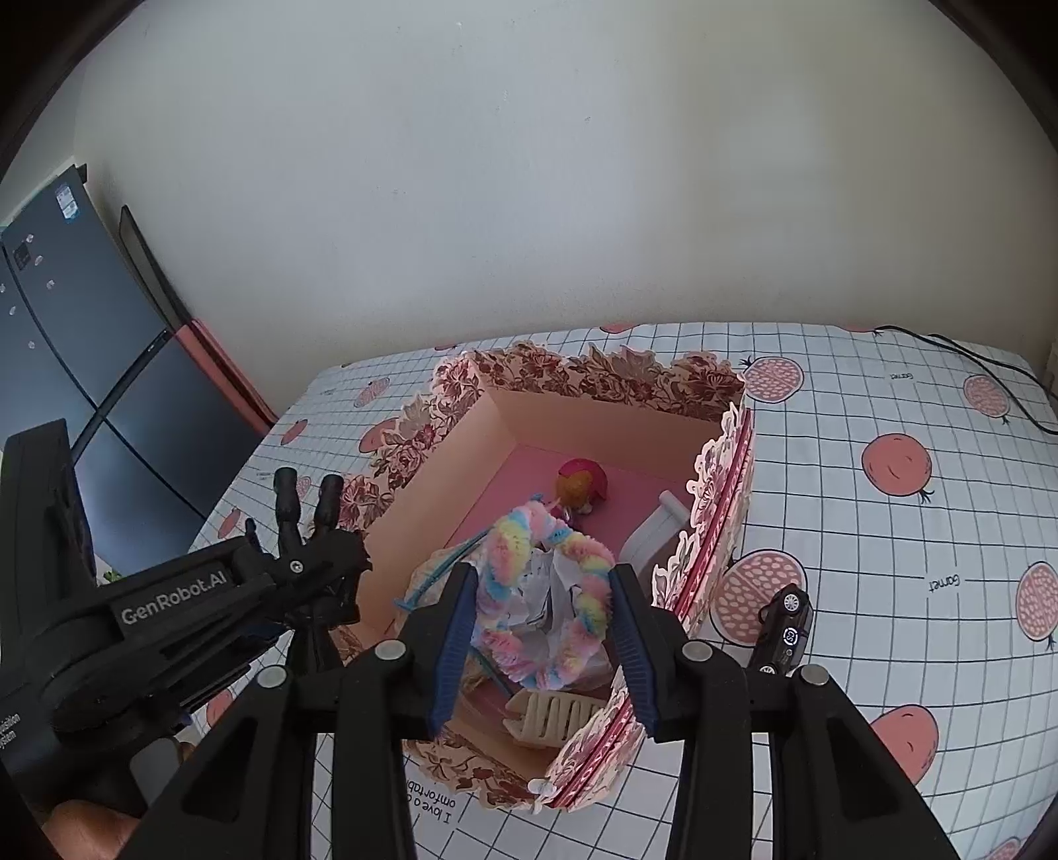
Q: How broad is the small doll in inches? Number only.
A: 1.5
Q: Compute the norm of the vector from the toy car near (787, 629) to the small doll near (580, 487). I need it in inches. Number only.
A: 6.7
